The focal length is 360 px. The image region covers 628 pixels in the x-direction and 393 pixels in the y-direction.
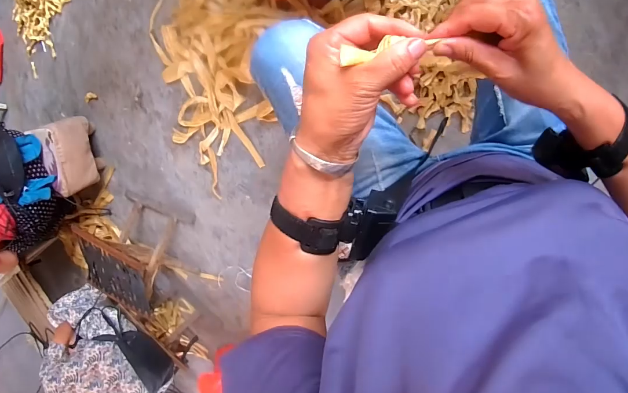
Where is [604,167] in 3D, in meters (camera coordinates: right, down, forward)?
(0.249, -0.013, 0.231)

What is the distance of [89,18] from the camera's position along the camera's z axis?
3.298 ft

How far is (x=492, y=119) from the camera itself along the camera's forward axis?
16.54 inches

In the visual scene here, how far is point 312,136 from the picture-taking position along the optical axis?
0.846ft

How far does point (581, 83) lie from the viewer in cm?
19.9

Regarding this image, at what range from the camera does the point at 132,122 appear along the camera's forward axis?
1150 millimetres

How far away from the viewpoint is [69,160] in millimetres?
1067

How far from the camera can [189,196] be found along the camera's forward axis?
3.881 feet

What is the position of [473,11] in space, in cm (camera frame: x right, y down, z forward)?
(10.9, -12.2, 20.0)

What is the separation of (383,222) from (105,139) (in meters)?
1.305

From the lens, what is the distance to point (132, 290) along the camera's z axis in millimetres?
1048

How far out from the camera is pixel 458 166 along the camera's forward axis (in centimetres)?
39.0

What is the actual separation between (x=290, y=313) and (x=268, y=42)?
0.291 m

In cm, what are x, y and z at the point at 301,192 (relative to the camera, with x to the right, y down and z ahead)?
(-1.0, -0.4, 28.8)
